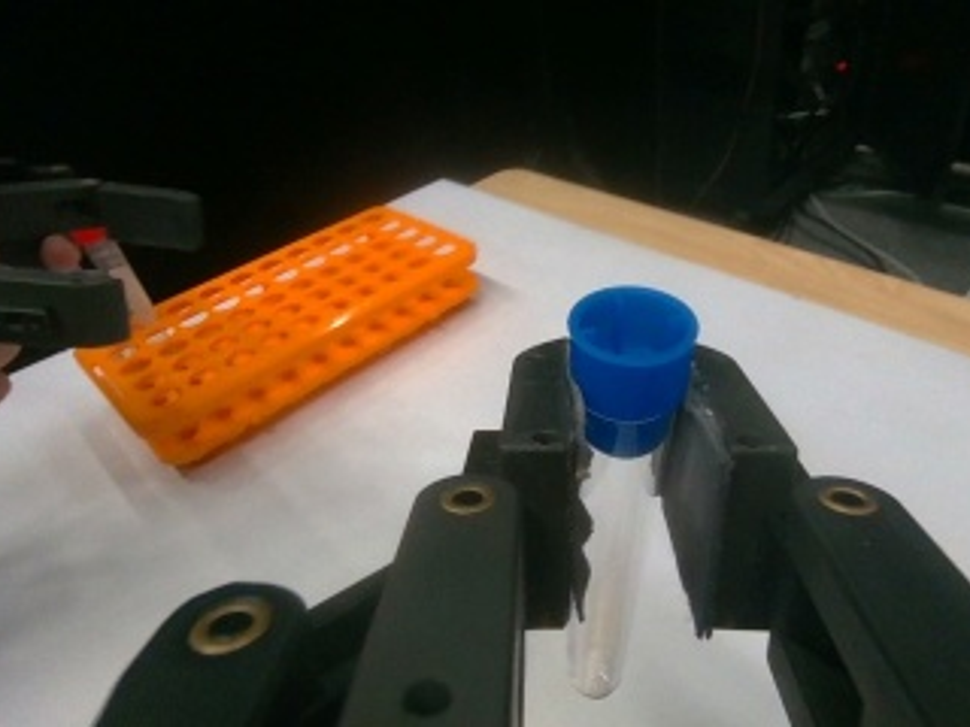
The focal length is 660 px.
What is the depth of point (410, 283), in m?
0.44
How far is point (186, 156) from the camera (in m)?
1.00
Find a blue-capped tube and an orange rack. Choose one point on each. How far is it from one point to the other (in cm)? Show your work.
Blue-capped tube: pixel (632, 325), depth ~ 9.4 cm
Orange rack: pixel (253, 340), depth ~ 39.8 cm
Offset in the image plane ~ 19.3 cm
Depth offset = 39.8 - 9.4 = 30.4 cm
Straight-line distance = sqrt(offset in the image plane**2 + depth offset**2) = sqrt(19.3**2 + 30.4**2) = 36.0 cm
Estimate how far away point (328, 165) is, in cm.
123.2
